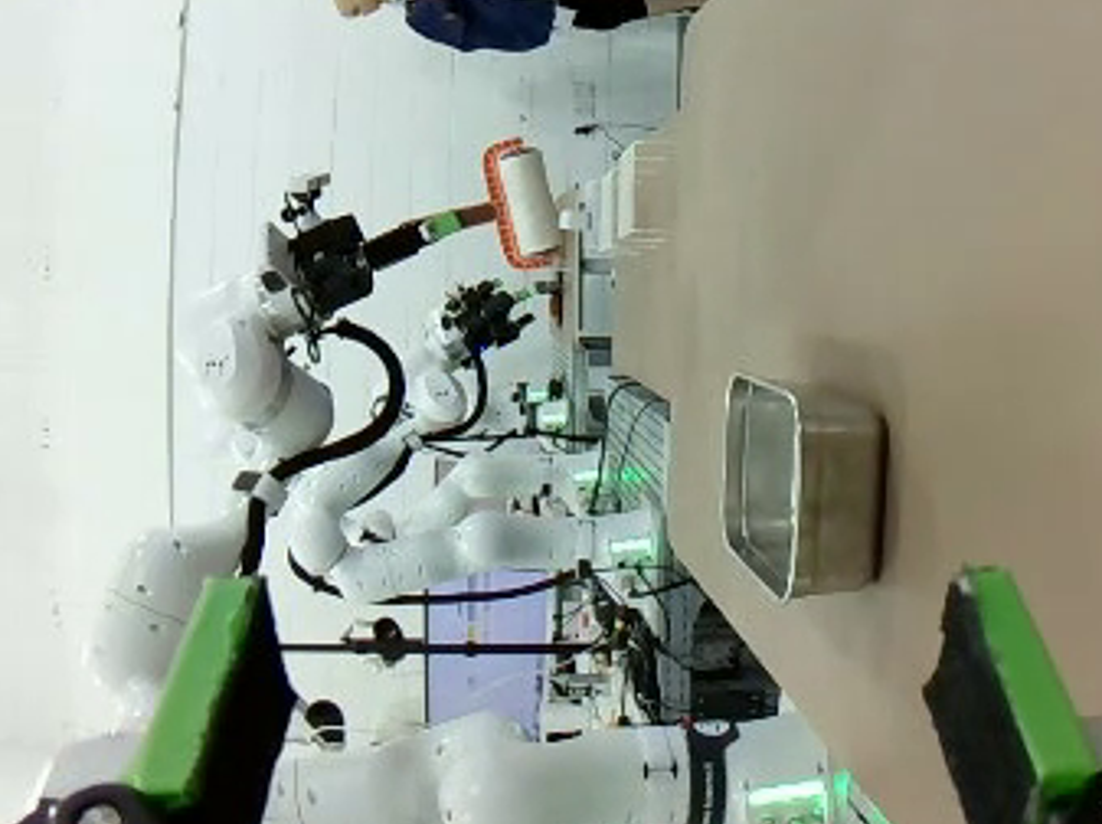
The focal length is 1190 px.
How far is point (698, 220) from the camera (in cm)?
120.4
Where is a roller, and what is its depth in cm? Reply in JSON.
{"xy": [528, 214], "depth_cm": 117.9}
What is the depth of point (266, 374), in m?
1.184
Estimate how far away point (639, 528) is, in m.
2.269
